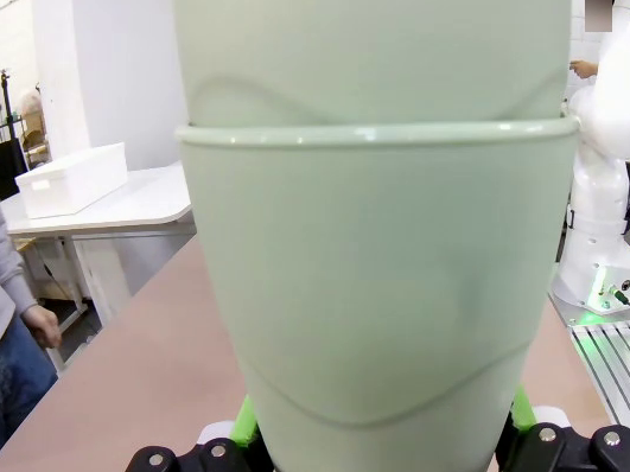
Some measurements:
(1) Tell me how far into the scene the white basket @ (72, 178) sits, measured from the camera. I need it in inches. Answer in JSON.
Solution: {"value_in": 45.4}
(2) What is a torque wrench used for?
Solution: Tightening bolts to a set torque
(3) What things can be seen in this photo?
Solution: There are stacked pale green containers, a gripper with green parts, a brownish tabletop, a white box on a white table, a white robot arm, and parts of people.
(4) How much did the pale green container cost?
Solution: I can't tell its price from the photo.
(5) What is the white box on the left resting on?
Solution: A white table
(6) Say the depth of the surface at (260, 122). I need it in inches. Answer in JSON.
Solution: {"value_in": 2.3}
